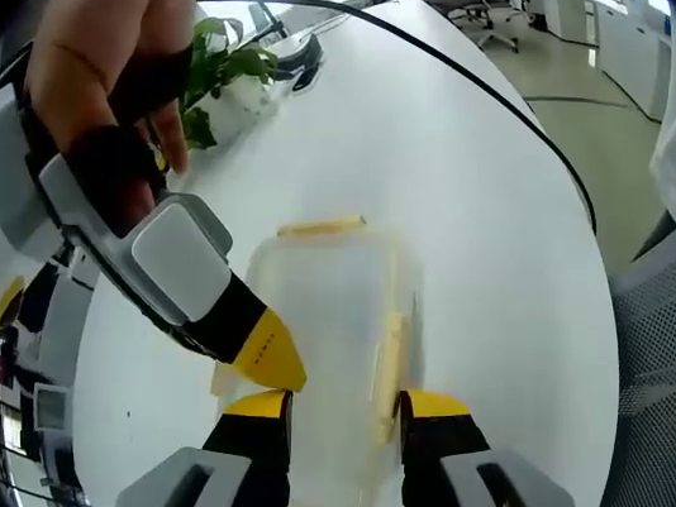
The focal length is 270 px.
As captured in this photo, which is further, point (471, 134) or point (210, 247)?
point (471, 134)

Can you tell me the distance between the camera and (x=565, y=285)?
142 millimetres

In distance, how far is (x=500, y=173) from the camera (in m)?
0.210

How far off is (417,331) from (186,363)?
0.896ft

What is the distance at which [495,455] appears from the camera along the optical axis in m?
0.047

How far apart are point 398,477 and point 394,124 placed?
14.37 inches

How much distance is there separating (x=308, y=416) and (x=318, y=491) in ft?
0.219

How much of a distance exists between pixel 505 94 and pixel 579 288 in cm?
27.4

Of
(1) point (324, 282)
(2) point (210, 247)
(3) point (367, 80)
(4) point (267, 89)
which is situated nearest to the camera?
(2) point (210, 247)

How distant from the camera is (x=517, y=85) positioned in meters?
1.260

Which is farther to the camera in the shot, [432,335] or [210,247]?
[432,335]

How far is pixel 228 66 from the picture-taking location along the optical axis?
392mm

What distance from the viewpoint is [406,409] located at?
0.278ft

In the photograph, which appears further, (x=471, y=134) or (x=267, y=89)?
(x=267, y=89)

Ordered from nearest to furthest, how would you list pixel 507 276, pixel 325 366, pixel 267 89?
pixel 507 276
pixel 325 366
pixel 267 89

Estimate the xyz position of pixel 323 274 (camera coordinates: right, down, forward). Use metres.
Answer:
(-0.013, 0.019, 0.242)

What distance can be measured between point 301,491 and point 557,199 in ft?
1.081

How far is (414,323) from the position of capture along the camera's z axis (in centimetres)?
18.6

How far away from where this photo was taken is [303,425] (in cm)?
18.1

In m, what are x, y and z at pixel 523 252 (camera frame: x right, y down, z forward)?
(0.141, -0.003, 0.170)

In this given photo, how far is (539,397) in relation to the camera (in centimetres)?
11.8

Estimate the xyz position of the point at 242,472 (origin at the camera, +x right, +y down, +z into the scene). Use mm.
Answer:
(-25, 52, 46)

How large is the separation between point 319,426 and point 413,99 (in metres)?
0.400
